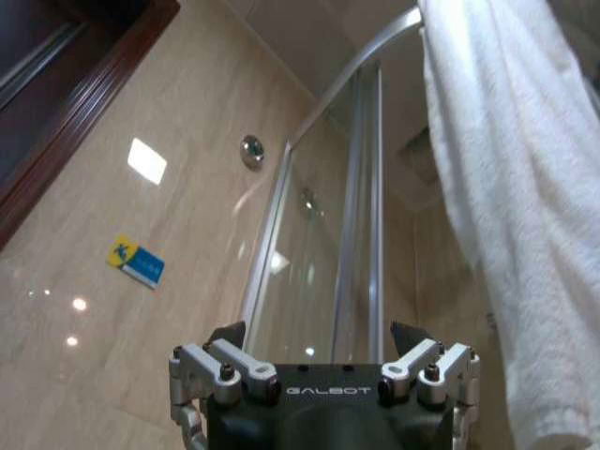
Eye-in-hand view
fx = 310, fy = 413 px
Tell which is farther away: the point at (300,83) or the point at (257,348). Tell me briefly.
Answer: The point at (300,83), I'd say.
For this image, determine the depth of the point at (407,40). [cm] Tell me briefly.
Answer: It's roughly 90.5 cm from the lens.
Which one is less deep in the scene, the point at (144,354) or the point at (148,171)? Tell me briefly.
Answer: Pretty sure it's the point at (144,354).
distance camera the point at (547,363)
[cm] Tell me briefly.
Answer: I'd say 26.5 cm.
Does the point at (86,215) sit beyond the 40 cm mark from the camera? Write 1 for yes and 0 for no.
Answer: 1
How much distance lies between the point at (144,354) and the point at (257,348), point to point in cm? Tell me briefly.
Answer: About 26.3 cm apart.
